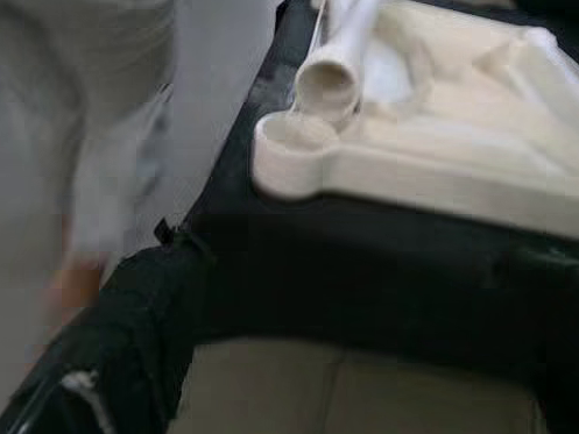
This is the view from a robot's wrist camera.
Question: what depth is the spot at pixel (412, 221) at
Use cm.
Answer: 30.5 centimetres

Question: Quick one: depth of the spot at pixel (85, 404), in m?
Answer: 0.062 metres

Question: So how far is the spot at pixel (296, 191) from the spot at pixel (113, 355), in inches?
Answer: 9.3 inches

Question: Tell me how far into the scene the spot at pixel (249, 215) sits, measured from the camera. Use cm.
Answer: 29.0 centimetres

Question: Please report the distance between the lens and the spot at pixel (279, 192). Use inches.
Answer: 11.7 inches

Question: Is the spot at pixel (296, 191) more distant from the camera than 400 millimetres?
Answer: No

